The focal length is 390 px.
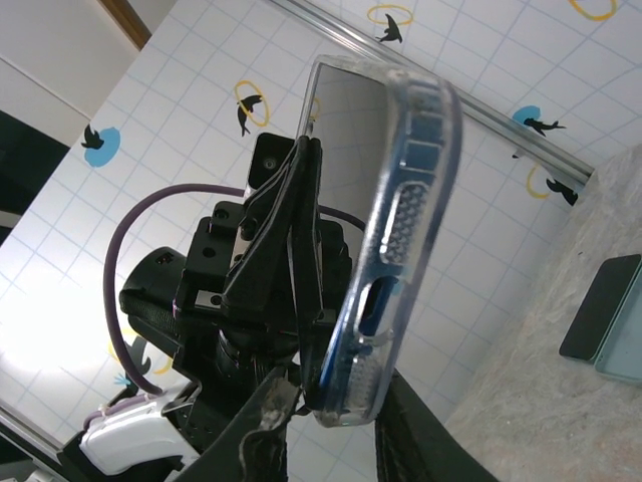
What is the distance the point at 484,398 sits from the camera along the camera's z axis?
2.058ft

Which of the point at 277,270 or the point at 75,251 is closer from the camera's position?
the point at 277,270

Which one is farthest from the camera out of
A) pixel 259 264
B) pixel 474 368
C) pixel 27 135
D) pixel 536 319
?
pixel 27 135

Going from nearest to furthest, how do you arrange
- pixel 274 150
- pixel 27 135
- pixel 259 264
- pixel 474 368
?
pixel 259 264, pixel 274 150, pixel 474 368, pixel 27 135

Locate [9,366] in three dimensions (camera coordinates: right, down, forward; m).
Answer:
(-0.641, 0.253, 0.789)

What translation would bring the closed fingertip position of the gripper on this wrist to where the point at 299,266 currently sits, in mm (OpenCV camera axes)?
(-13, -24, 70)

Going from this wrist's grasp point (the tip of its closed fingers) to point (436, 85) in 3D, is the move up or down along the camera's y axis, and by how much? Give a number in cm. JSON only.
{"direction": "up", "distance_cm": 6.0}

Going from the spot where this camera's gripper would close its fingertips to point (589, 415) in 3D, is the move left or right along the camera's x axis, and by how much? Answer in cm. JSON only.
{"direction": "right", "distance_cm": 27.6}

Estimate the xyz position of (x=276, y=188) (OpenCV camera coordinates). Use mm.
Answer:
(-23, -25, 187)

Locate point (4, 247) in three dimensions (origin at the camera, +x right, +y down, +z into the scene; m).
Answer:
(-0.671, 0.012, 0.813)

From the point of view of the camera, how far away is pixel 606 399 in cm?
39.9

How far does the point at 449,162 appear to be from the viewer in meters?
0.061

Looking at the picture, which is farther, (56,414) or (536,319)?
(56,414)

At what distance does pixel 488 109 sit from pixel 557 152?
164 millimetres

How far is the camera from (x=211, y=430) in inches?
11.02

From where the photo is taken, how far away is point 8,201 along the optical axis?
2.082m

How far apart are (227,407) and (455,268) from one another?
62.2 centimetres

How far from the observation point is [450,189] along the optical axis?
6.2 centimetres

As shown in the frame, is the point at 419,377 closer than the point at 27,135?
Yes

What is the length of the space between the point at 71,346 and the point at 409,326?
687 millimetres

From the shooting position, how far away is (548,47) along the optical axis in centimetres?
60.1

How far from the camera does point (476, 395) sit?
655mm

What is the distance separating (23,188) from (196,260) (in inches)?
96.87

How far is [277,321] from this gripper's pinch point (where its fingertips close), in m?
0.101

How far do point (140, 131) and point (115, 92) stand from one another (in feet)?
0.343

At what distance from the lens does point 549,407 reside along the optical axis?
1.548 feet

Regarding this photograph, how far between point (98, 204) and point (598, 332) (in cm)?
89.6
